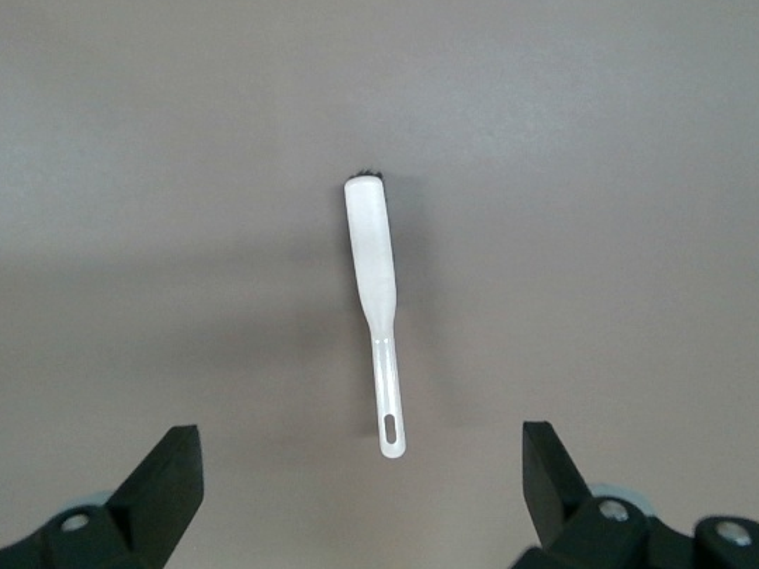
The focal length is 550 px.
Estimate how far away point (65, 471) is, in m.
0.622
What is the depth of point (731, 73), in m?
0.556
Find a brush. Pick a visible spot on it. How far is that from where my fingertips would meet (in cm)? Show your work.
Where the fingertips would meet: pixel (362, 432), depth ≈ 16.4 cm
Brush: pixel (370, 276), depth ≈ 53.6 cm
Ahead = object depth − fingertip depth = 53.6 − 16.4 = 37.2 cm
Right of the fingertips ≈ -1.7 cm
Down from the fingertips ≈ -1.8 cm
Straight-line distance = √(ahead² + right² + down²) = √(37.2² + (-1.7)² + (-1.8)²) = 37.3 cm
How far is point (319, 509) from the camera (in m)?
0.623
